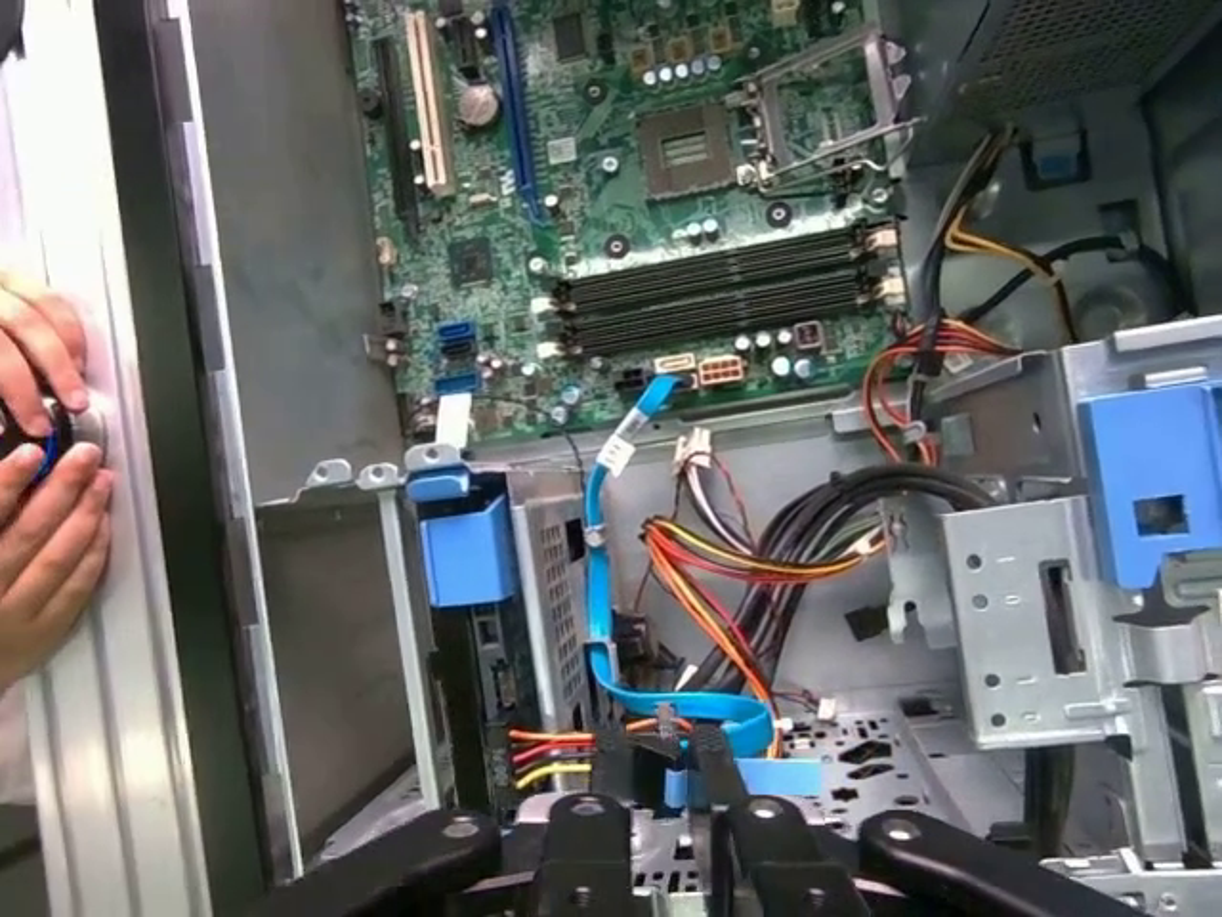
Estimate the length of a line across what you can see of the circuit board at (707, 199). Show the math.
Actual span ~ 24.5 cm
Edge pixels: (377, 223), (889, 186)
Apparent span = sqrt((889 - 377)**2 + (223 - 186)**2) = 513 px
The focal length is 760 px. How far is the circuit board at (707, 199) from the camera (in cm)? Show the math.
Depth = focal length * actual span / apparent span = 760 * 24.5 / 513 = 36.3 cm
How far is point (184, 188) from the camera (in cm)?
22.4
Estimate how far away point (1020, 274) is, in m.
0.330
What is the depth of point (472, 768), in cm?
22.4
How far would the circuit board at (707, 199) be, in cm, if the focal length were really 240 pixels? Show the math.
Depth = focal length * actual span / apparent span = 240 * 24.5 / 513 = 11.5 cm
